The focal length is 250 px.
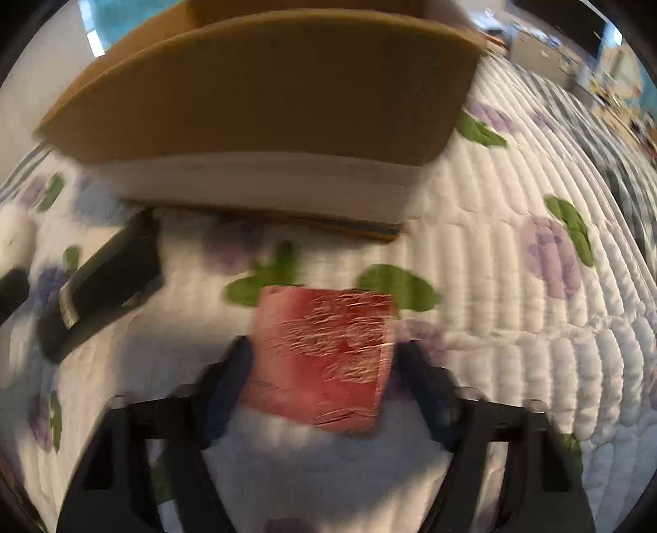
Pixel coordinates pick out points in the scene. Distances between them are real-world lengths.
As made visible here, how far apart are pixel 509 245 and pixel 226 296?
0.470 ft

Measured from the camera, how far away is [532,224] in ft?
0.325

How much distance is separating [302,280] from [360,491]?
10.4 centimetres

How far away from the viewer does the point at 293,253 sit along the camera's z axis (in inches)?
5.00

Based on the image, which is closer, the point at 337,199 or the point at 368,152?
the point at 368,152

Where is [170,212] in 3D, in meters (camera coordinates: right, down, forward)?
(-0.107, -0.043, 0.144)

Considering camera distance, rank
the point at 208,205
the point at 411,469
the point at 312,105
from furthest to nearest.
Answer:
the point at 208,205, the point at 411,469, the point at 312,105

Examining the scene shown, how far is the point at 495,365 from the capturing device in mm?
85

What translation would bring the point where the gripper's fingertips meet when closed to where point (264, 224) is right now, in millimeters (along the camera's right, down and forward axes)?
(-35, -64, 2)

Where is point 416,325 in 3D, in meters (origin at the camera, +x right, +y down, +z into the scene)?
(0.038, 0.022, 0.105)

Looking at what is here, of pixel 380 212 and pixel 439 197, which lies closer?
pixel 380 212

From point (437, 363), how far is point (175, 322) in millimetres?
130

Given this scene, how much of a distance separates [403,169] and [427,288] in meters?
0.060

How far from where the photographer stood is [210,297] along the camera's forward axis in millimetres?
121

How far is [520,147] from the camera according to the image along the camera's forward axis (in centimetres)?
11.9

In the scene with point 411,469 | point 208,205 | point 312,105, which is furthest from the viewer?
point 208,205

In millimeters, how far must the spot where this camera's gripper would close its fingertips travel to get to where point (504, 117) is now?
212

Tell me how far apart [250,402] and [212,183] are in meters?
0.095

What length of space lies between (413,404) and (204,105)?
128mm

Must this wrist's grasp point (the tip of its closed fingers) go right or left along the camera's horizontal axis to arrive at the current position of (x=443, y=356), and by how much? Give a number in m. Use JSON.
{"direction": "right", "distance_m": 0.047}

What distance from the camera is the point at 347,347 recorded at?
0.334ft

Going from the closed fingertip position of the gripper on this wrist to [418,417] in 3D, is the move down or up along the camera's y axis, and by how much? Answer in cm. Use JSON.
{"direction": "down", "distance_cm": 2.3}

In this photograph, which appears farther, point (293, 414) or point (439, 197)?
point (439, 197)

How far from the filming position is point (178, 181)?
0.091 metres

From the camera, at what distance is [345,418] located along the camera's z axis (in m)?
0.092

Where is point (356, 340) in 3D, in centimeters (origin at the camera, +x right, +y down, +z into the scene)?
(1.2, 2.7, 10.3)

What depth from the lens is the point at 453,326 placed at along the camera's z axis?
0.322 feet
